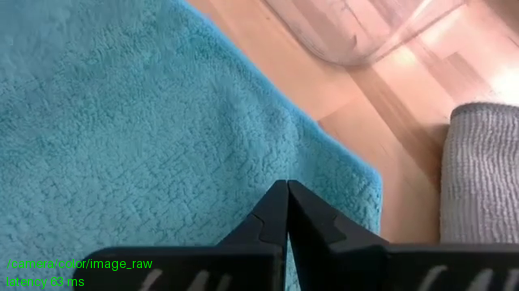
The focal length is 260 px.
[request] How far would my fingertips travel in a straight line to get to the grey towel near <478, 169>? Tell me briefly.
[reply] Something like 86 millimetres.
